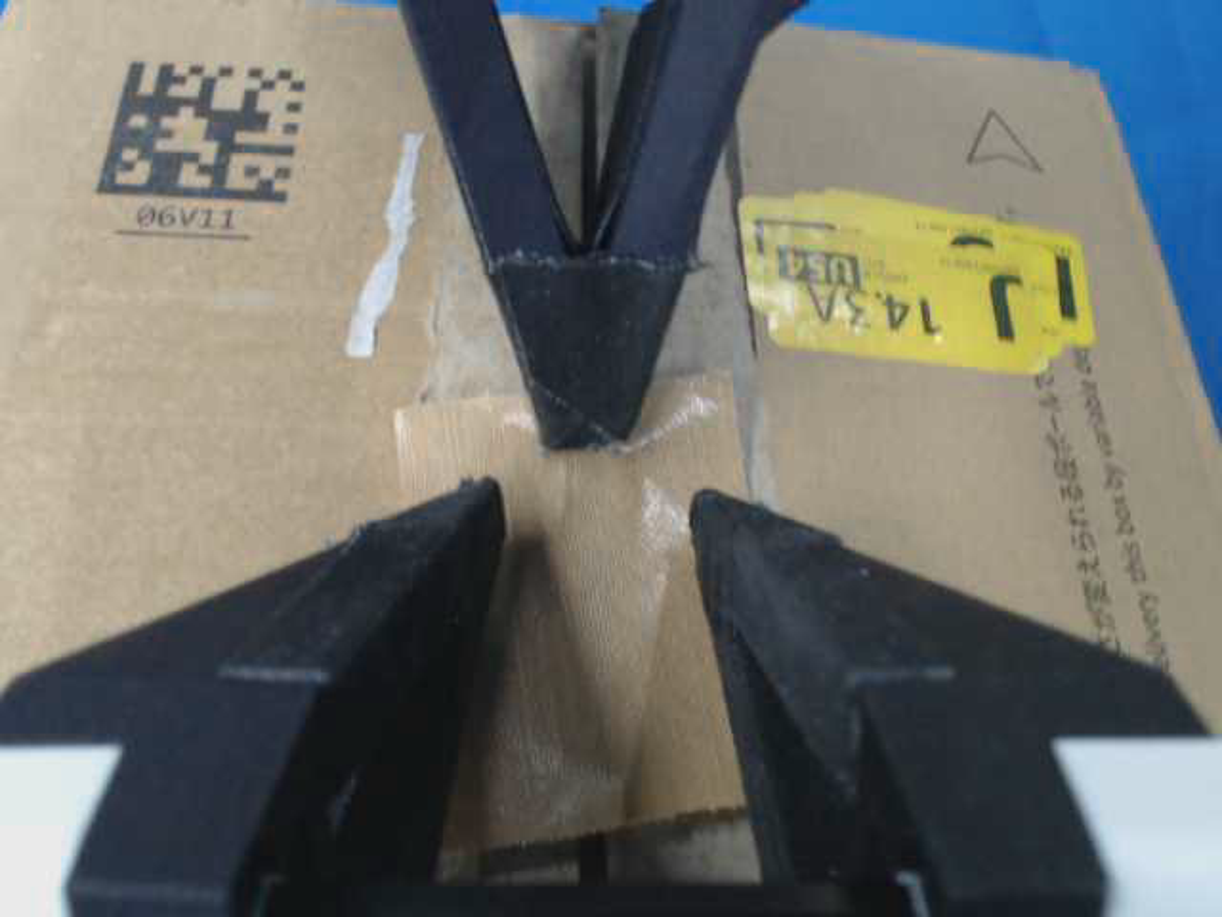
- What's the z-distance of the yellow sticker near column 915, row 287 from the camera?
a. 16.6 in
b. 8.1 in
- b
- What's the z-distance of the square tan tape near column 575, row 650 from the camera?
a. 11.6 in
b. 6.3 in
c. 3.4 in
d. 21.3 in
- b
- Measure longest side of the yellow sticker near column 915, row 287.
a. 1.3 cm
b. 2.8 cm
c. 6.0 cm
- c
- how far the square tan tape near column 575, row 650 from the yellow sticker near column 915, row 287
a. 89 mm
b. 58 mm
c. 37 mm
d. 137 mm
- a
